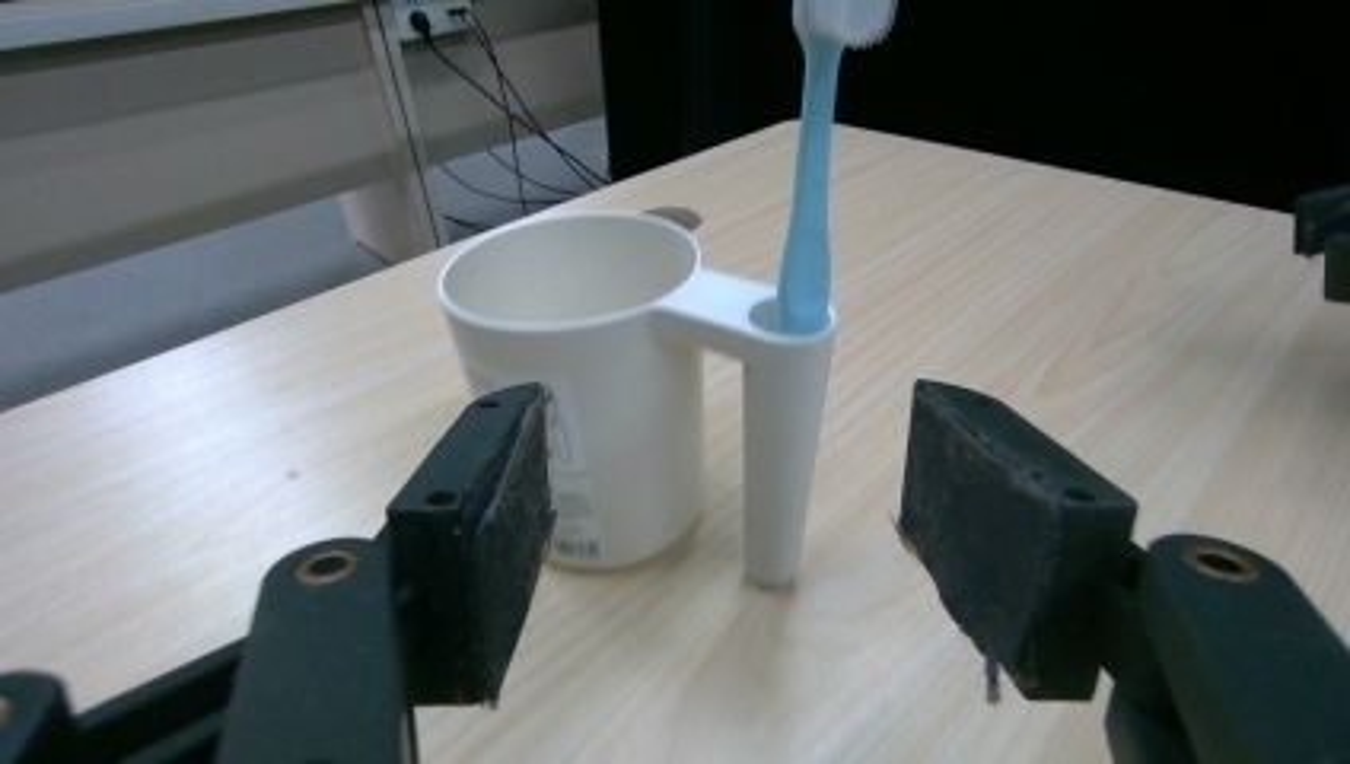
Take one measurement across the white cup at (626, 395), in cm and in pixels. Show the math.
Actual size ≈ 11.5 cm
Opposite edges: (609, 568), (645, 213)
Apparent size = √((645 − 609)² + (568 − 213)²) = 357 px
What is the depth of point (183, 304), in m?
1.839
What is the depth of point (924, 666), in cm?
19.6
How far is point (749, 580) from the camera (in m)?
0.225
